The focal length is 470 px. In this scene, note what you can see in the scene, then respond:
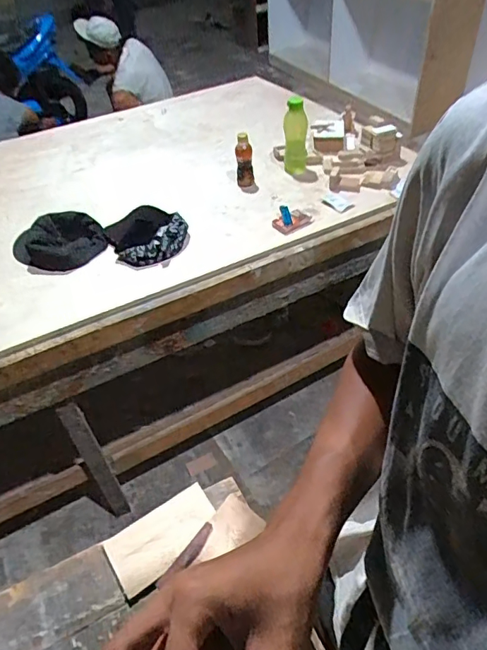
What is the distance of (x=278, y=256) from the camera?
3.826 ft

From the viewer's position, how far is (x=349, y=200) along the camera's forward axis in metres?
1.283

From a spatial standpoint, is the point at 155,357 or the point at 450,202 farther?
the point at 155,357

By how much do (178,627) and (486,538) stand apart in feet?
0.570

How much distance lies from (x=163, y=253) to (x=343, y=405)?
83.2 centimetres

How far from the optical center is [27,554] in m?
1.421

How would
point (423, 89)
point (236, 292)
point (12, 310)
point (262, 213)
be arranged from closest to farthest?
point (12, 310) → point (236, 292) → point (262, 213) → point (423, 89)

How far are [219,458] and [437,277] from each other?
139.4cm

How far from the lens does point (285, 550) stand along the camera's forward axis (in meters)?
0.292

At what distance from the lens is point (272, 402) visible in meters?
1.693

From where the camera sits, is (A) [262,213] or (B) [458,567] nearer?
(B) [458,567]

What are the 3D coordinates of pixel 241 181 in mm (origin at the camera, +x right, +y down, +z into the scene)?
(-7, -407, 1336)

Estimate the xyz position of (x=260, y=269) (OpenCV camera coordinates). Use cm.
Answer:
(4.2, -13.5, 115.0)

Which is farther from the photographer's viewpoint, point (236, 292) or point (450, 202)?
point (236, 292)

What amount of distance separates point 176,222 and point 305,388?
2.747 feet

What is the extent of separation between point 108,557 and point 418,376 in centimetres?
52.8

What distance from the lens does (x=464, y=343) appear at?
0.252 meters

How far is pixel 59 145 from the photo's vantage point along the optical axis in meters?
1.646

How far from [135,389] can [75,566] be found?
1.134 metres

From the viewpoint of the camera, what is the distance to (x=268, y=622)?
260 millimetres

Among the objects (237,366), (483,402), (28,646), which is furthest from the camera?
(237,366)

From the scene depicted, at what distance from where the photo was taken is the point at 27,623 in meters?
0.590

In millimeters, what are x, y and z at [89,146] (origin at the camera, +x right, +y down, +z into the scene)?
(-513, -593, 1571)
